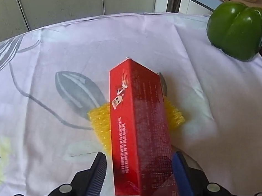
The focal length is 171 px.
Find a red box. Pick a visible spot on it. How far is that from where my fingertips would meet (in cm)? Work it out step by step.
Where the fingertips would meet: at (140, 158), depth ≈ 13.1 cm
Red box: at (142, 146), depth ≈ 10.8 cm
Forward = object depth − fingertip depth = 10.8 − 13.1 = -2.3 cm
Right of the fingertips ≈ 0.1 cm
Down from the fingertips ≈ -1.3 cm
Straight-line distance = √(forward² + right² + down²) = √((-2.3)² + 0.1² + (-1.3)²) = 2.6 cm
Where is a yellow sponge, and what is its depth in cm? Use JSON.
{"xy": [100, 127], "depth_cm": 15.2}
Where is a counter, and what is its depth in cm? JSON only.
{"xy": [225, 133], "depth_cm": 16.4}
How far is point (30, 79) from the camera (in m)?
0.184
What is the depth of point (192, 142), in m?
0.159
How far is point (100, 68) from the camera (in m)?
0.196
